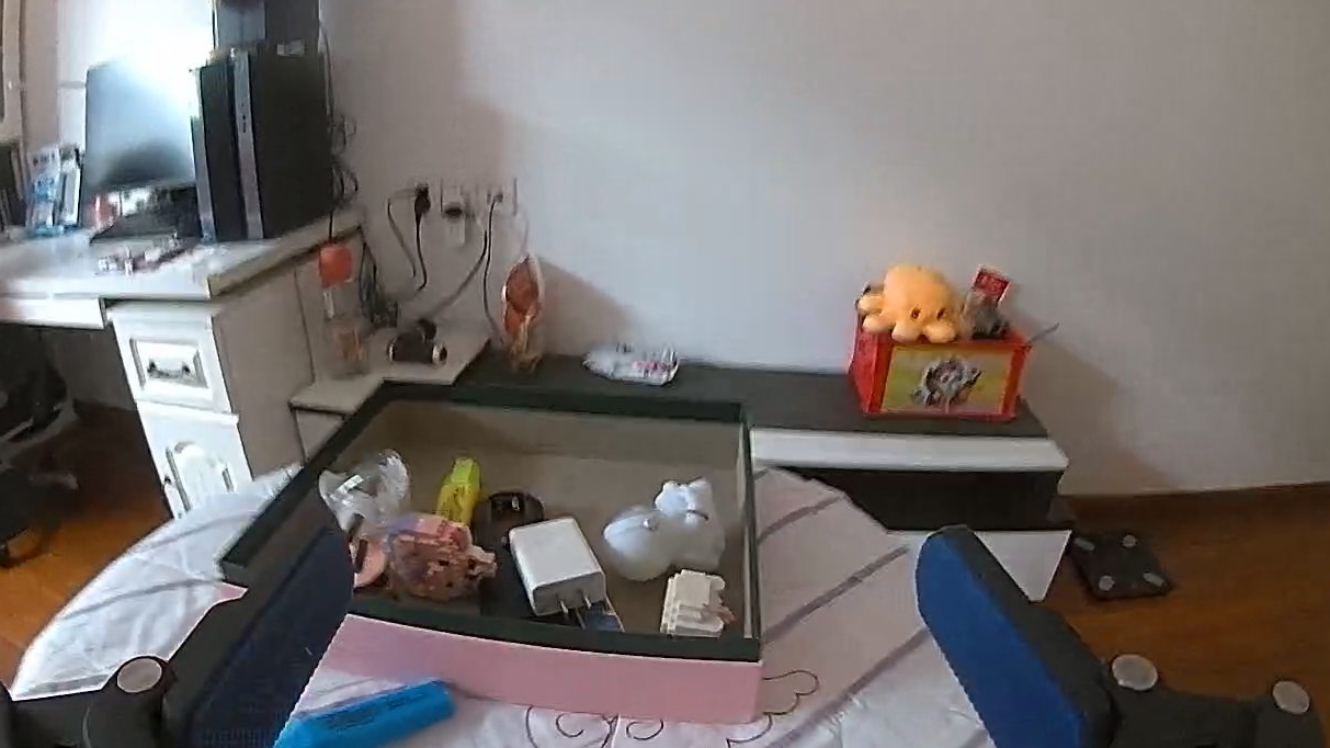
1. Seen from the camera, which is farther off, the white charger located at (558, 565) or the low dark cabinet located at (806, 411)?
The more distant is the low dark cabinet.
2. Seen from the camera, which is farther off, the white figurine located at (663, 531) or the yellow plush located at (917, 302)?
The more distant is the yellow plush.
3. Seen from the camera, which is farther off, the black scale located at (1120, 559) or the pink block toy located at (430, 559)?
The more distant is the black scale.
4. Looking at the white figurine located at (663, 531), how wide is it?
Close to 4.5 cm.
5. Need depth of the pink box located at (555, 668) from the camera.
Roughly 27.8 cm from the viewpoint.
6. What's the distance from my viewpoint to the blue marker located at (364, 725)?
Somewhere near 25.6 cm.
